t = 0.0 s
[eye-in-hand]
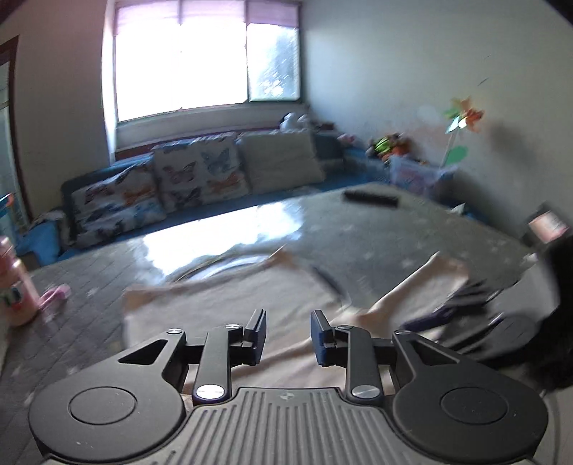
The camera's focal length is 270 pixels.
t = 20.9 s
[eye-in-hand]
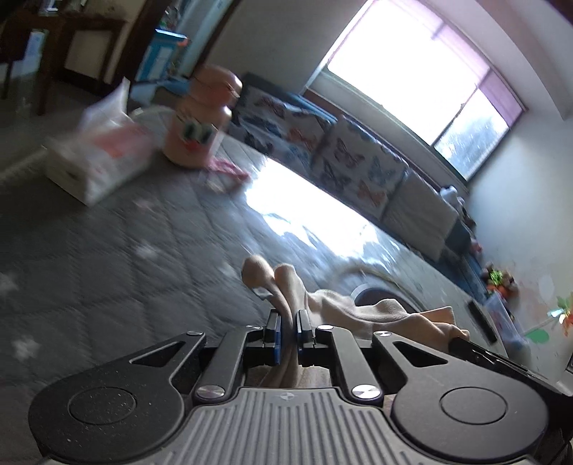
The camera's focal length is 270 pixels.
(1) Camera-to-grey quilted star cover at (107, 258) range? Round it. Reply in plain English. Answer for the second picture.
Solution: Maybe 0.2 metres.
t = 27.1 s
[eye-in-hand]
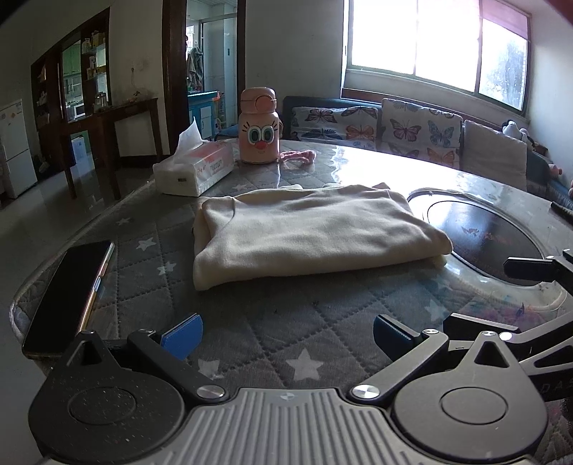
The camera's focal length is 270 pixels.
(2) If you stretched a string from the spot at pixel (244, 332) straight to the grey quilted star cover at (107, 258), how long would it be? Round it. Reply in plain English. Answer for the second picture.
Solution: 0.2 metres or so.
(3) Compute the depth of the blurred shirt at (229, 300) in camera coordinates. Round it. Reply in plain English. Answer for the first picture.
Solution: The camera is 0.4 metres from the blurred shirt at (229, 300).
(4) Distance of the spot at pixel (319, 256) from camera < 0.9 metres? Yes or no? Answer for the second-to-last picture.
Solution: yes
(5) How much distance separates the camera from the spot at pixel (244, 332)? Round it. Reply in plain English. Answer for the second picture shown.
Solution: Looks like 0.1 metres.
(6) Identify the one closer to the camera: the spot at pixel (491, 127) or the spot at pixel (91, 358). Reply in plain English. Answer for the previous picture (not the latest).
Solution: The spot at pixel (91, 358) is closer.
